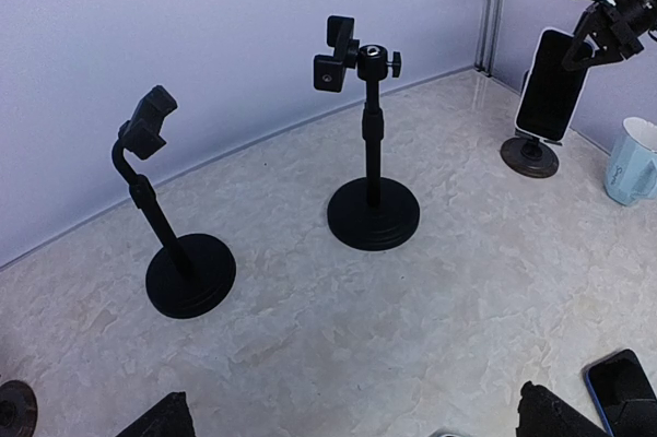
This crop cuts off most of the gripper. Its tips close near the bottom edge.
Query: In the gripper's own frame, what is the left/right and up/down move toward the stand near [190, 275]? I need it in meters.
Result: Left 0.180 m, down 0.143 m.
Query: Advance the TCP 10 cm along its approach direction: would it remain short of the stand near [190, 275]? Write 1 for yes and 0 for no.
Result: 1
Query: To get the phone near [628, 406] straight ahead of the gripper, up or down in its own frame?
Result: Down.
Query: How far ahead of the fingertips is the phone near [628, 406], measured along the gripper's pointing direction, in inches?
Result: 4.3 in.
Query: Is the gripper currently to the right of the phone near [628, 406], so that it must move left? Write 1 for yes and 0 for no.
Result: 0
